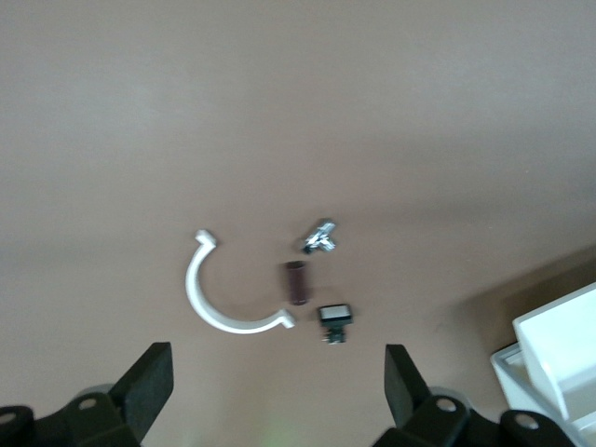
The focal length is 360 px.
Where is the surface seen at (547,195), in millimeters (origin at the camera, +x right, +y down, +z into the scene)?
(375, -49, 545)

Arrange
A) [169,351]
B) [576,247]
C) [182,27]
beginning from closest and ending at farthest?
[169,351], [182,27], [576,247]

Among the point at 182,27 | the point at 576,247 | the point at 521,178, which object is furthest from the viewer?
the point at 576,247

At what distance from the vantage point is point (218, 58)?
464mm

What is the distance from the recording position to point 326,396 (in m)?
0.622

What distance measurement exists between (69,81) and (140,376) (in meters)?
0.482

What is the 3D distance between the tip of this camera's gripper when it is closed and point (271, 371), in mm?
473

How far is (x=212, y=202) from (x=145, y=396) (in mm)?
409

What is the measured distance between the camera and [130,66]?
1.512 ft

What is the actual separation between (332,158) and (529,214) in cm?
32.0

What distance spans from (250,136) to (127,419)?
42.3 cm

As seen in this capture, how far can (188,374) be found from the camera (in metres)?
0.594

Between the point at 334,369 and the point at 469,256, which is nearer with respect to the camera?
the point at 469,256

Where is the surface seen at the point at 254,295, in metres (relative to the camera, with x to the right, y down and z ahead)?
(-0.072, 0.106, 0.561)

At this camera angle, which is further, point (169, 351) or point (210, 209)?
point (210, 209)

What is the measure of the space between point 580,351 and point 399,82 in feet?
1.648

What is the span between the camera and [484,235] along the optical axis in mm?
557

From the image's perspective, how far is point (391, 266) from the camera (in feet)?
1.842

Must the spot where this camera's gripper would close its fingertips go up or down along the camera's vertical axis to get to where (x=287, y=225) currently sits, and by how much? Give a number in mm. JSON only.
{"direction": "up", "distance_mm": 65}

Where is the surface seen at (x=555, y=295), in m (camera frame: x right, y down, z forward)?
(0.425, 0.114, 0.597)

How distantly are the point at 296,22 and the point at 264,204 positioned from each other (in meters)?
0.242

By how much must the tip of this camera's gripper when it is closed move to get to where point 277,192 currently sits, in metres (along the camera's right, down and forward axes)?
(-0.023, -0.113, 0.354)

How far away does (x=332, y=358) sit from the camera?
1.974ft

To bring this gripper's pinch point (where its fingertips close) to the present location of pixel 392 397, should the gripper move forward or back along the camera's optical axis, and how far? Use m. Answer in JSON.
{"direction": "back", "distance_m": 0.030}

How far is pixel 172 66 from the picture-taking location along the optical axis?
0.464 m

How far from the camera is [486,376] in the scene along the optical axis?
0.633m
